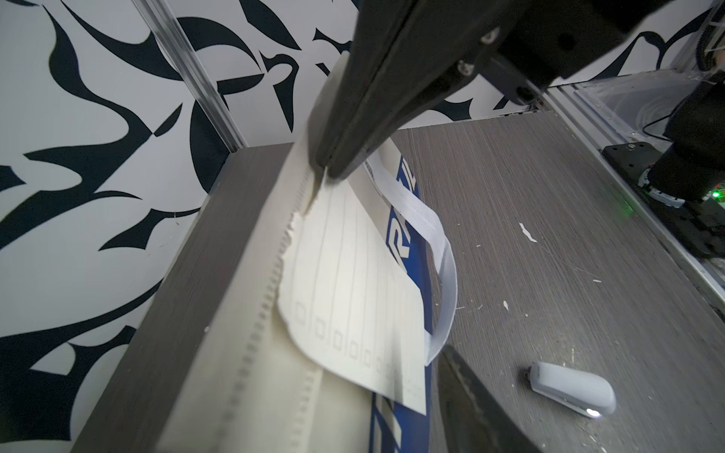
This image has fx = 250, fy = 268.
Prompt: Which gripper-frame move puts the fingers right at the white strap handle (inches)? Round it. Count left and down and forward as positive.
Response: (-1, -1, +3)

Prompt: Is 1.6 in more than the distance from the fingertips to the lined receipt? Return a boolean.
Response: True

